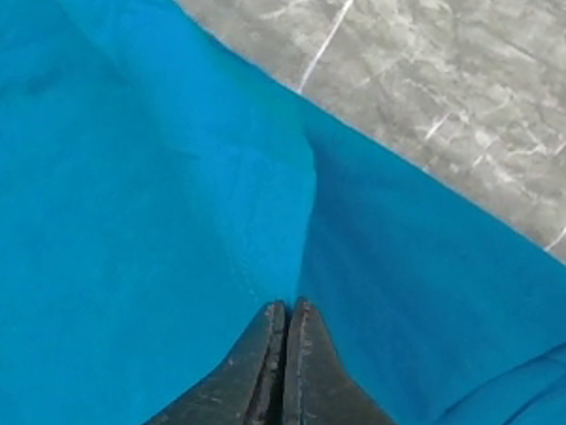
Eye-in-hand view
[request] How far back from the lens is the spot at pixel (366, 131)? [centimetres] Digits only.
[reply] 34.5
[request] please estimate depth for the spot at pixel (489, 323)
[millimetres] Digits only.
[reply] 323
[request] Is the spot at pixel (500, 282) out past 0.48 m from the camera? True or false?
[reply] False.
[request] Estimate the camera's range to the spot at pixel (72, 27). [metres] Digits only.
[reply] 0.361
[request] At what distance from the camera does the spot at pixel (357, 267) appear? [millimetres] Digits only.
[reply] 333
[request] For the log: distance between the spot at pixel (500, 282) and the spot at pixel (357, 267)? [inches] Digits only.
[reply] 2.5
